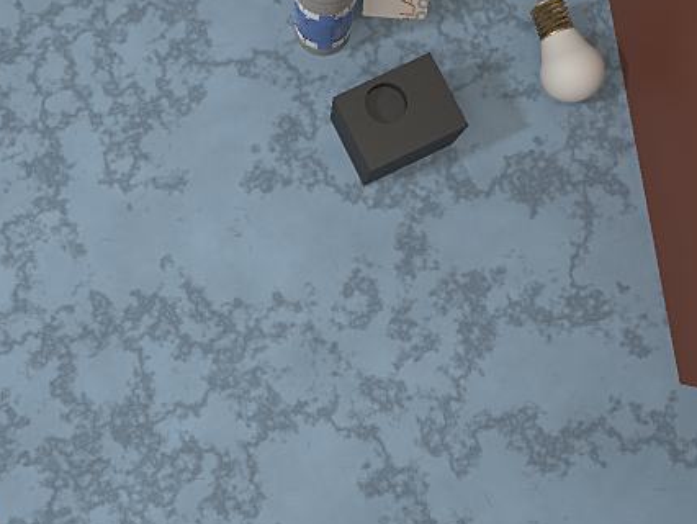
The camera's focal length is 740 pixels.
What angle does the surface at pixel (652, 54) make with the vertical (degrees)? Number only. 0
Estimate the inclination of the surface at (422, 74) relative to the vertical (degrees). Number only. 90
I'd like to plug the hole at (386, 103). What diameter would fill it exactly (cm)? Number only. 2.9
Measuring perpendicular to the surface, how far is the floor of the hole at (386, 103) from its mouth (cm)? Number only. 1.0
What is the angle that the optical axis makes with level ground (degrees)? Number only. 85
